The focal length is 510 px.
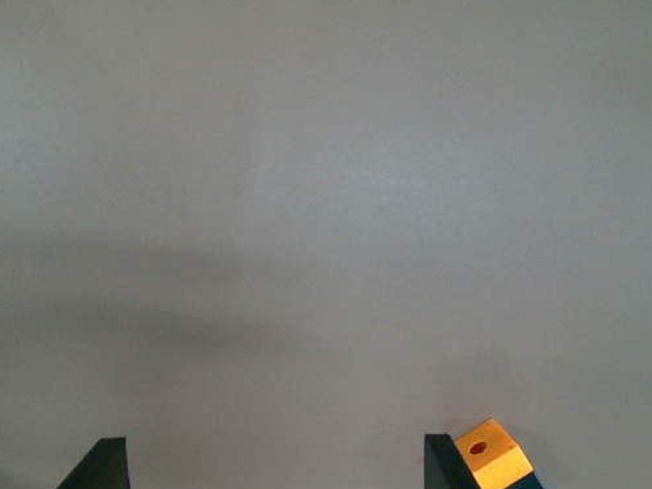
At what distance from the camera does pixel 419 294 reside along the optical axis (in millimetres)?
592

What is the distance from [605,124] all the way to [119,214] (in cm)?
56.7

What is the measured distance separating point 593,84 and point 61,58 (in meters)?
0.60

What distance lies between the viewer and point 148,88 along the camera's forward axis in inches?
22.09

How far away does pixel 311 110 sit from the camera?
1.877ft

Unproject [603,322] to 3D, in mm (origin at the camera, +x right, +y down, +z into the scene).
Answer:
(330, 94, 606)

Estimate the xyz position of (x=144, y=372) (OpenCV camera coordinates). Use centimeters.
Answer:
(-21.4, 15.0, 58.0)

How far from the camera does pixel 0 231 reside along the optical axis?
562mm

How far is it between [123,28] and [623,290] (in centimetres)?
65.0

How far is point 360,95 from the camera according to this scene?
1.884ft

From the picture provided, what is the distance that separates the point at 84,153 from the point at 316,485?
476mm

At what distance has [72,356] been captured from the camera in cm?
57.5

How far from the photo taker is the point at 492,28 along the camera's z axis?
577 mm

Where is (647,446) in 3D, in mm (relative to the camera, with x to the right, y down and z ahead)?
(393, 248, 618)

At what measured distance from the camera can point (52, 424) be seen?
0.58 m

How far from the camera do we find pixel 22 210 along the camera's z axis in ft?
1.84

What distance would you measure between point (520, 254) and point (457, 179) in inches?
4.60

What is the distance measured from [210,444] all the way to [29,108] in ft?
1.44
